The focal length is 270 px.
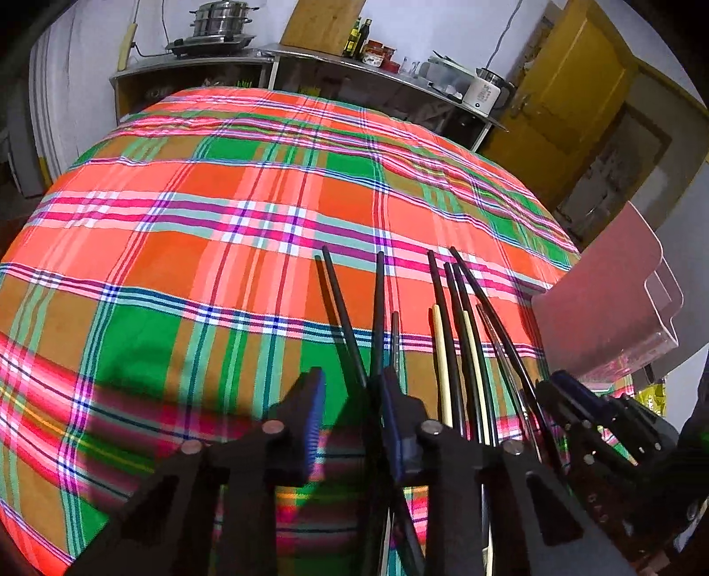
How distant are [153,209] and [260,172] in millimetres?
89

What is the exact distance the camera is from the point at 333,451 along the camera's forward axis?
11.1 centimetres

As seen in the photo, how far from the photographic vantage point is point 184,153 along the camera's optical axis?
7.13 inches

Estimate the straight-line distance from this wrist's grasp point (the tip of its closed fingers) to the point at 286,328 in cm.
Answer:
3.9

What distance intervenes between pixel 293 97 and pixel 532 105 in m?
1.37

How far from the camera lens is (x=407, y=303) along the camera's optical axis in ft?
0.55

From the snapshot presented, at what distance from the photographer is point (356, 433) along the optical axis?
11.8 centimetres

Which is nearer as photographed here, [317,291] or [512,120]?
[317,291]

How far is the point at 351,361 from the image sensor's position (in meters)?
0.14

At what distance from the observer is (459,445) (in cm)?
6.8

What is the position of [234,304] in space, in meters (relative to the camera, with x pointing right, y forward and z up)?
(-0.060, 0.132, 0.000)

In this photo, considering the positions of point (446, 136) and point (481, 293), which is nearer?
point (481, 293)

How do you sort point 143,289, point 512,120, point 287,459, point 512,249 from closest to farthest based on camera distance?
1. point 287,459
2. point 143,289
3. point 512,249
4. point 512,120

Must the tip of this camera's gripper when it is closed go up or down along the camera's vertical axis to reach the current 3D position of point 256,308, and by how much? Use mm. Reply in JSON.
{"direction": "up", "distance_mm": 33}

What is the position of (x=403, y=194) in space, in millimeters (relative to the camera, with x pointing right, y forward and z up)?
(48, 229, 99)

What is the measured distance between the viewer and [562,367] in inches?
6.61

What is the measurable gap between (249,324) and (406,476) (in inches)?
3.95

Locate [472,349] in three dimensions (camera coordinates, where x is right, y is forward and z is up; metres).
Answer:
(0.078, 0.160, -0.028)

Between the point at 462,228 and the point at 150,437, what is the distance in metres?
0.28

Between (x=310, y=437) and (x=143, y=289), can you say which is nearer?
(x=310, y=437)

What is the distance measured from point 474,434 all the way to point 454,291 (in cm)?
9.9

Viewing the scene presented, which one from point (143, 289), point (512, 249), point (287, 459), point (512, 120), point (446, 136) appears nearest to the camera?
point (287, 459)

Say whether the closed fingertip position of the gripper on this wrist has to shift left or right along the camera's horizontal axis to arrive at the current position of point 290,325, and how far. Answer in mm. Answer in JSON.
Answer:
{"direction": "left", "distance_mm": 30}

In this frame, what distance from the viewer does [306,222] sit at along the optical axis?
175 mm

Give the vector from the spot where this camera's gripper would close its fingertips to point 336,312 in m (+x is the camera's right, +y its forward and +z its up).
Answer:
(-0.008, 0.018, 0.031)

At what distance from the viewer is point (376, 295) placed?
163 mm

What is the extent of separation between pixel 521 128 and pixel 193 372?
5.507ft
